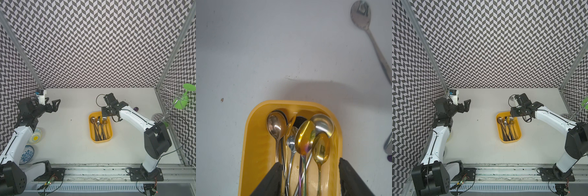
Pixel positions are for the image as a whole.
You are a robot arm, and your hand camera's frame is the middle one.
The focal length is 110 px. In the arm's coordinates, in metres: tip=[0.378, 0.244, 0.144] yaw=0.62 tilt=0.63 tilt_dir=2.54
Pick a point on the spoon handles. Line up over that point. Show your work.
Spoon handles: pixel (304, 169)
Where the gripper would land: (317, 140)
Error right in the picture ~ -0.031 m
Error up in the picture ~ -0.059 m
Picture right, in the arm's axes = (cos(yaw), sin(yaw)) = (cos(0.62), sin(0.62)) = (0.814, 0.581)
Picture up, in the arm's axes = (-sin(yaw), cos(yaw)) = (-0.581, 0.814)
Move = error right * picture right + error up * picture up = -0.031 * (0.814, 0.581) + (-0.059) * (-0.581, 0.814) = (0.009, -0.066) m
Target = tip + move = (0.378, 0.244) + (0.009, -0.066) = (0.387, 0.178) m
Distance to move = sqrt(0.009**2 + (-0.066)**2) = 0.067 m
Lined up before moving (within 0.02 m)? 0.067 >= 0.02, so no
